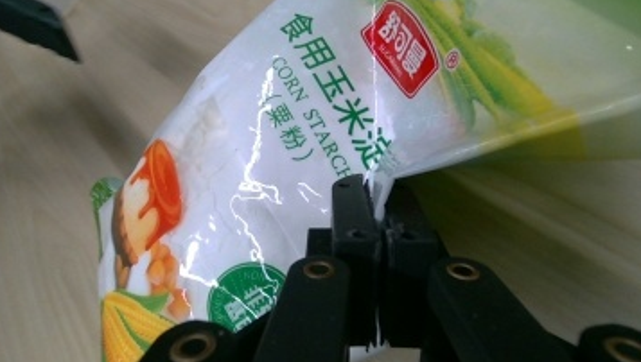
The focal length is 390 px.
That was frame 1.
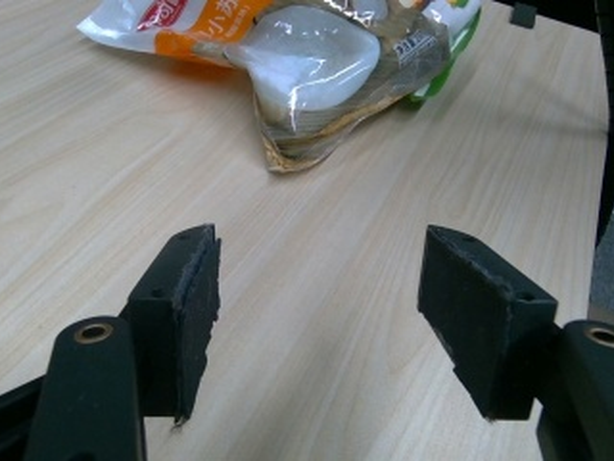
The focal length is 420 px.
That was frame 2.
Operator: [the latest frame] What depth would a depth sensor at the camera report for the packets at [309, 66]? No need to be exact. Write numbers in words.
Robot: Twenty-three centimetres.
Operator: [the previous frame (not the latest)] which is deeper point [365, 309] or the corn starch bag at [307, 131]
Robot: The corn starch bag at [307, 131].
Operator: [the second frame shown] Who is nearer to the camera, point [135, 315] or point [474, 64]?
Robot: Point [135, 315].
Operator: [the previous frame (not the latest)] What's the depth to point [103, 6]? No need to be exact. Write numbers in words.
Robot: Thirty-one centimetres.
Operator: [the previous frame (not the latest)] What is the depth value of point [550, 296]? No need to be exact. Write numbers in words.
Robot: Eleven centimetres.
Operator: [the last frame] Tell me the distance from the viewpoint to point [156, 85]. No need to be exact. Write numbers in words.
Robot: Twenty-six centimetres.
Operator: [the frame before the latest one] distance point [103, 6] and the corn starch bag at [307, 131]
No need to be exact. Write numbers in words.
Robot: Thirty centimetres.
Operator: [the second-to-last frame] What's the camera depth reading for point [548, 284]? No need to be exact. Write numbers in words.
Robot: Eleven centimetres.
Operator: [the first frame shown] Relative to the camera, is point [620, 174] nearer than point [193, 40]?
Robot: Yes.
